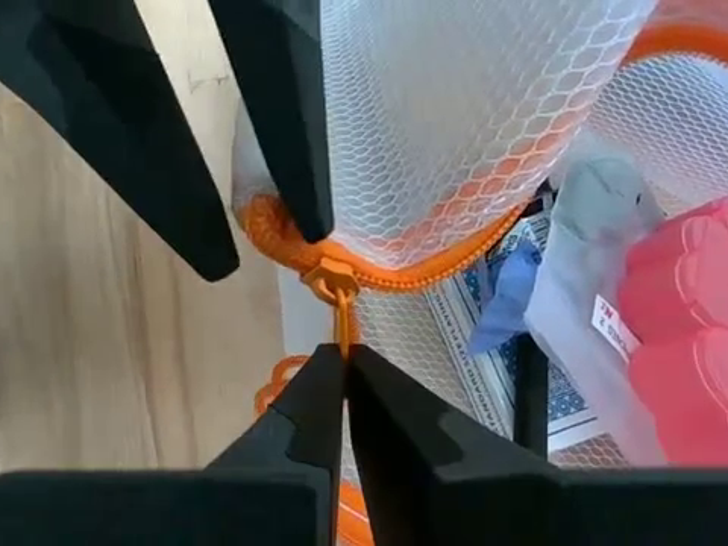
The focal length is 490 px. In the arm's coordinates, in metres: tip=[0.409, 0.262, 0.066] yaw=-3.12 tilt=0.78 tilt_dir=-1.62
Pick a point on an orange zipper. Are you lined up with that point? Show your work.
Orange zipper: pixel (417, 272)
Spot straight below the gripper: (310, 410)
Offset right in the picture ≈ 0.014 m
Offset up in the picture ≈ 0.015 m
Picture right, in the arm's axes = (cos(yaw), sin(yaw)) = (cos(-3.12), sin(-3.12)) = (-1.000, -0.022)
Picture up, in the arm's axes = (-sin(yaw), cos(yaw)) = (0.022, -1.000)
Move = offset right × picture right + offset up × picture up = 0.014 × (-1.000, -0.022) + 0.015 × (0.022, -1.000) = (-0.014, -0.015) m
New position = tip + move = (0.409, 0.262) + (-0.014, -0.015) = (0.395, 0.247) m
Length of the move = √((-0.014)² + (-0.015)²) = 0.021 m
Lined up (within 0.02 m)? 0.021 ≥ 0.02, so no
